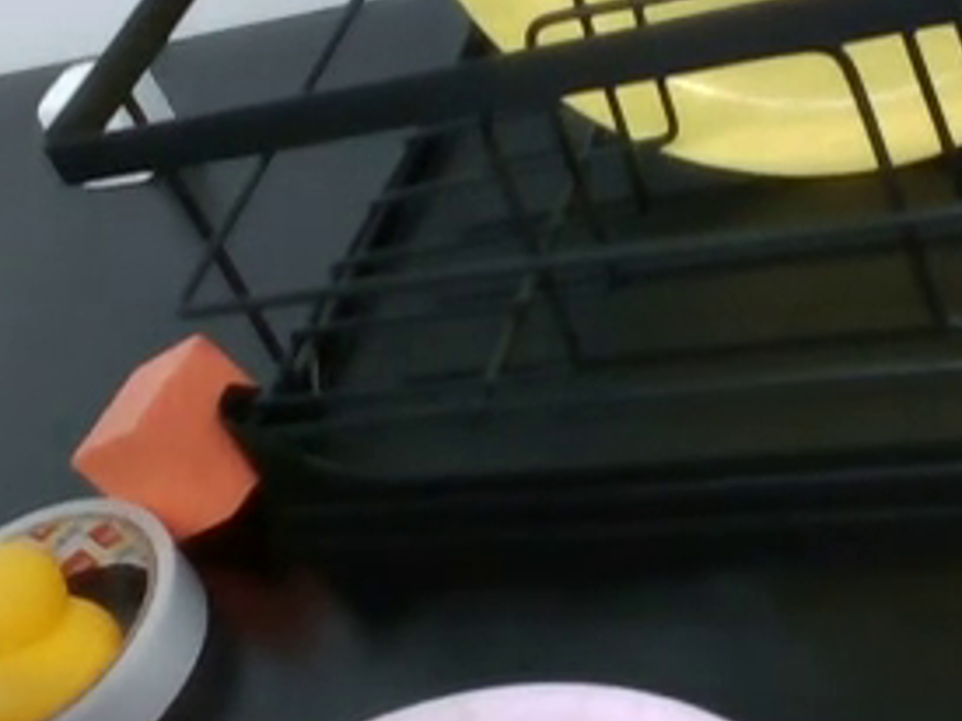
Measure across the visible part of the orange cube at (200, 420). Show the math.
Actual span ≈ 4.5 cm
Edges: (140, 505), (238, 369)
Span in the image = √((238 - 140)² + (505 - 369)²) = 168 px
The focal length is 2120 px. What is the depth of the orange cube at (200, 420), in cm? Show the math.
Distance from the camera = focal length · actual span / span in the image = 2120 · 4.5 / 168 = 56.8 cm
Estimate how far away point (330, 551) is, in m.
0.548
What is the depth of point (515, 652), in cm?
49.3
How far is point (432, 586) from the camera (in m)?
0.522
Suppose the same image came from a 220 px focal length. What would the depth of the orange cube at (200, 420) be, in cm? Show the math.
Distance from the camera = focal length · actual span / span in the image = 220 · 4.5 / 168 = 5.9 cm
